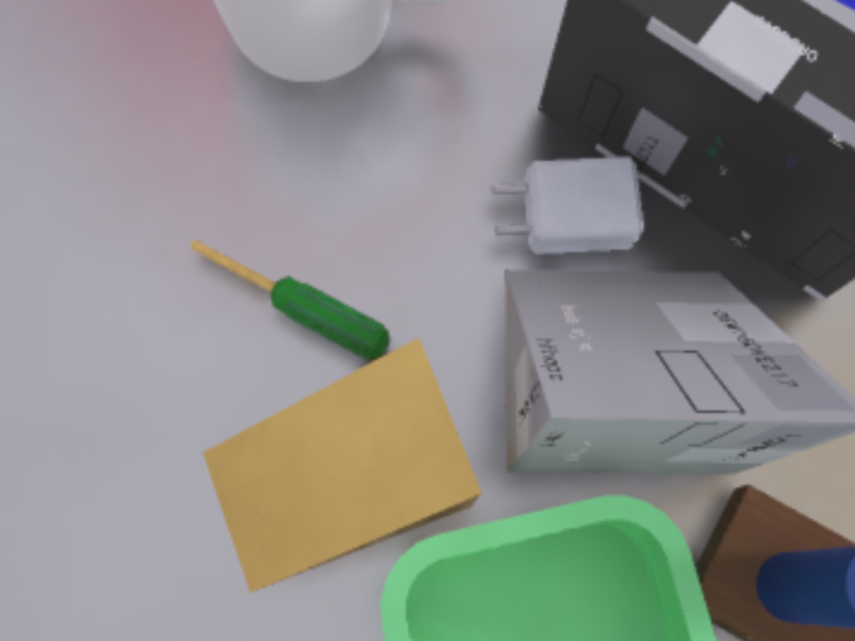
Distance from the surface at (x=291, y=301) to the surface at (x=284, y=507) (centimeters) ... 8.5 centimeters
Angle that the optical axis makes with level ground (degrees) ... 72 deg
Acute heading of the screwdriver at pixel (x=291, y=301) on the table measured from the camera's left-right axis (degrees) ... 29 deg
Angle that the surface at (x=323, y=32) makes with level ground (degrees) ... 85 deg
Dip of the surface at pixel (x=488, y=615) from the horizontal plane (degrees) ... 0 deg
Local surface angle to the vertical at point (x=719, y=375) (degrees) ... 38 deg
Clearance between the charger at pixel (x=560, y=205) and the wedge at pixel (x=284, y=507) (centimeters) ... 6.6 centimeters
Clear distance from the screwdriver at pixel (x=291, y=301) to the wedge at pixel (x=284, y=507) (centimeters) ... 1.0 centimeters
